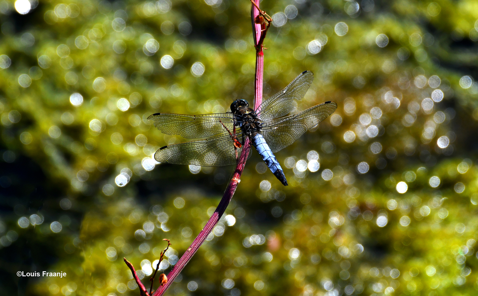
farther from camera: point (430, 240) than the dragonfly? Return a boolean. True
Give me the range from the camera to point (107, 85). 22.4 cm
distance from camera to point (93, 124)? 21.3 cm
From this vantage point, how far off is point (426, 200)? 21.3 cm
Next, the distance between point (107, 85) and the dragonfly seen at (241, 126). 9.6 cm
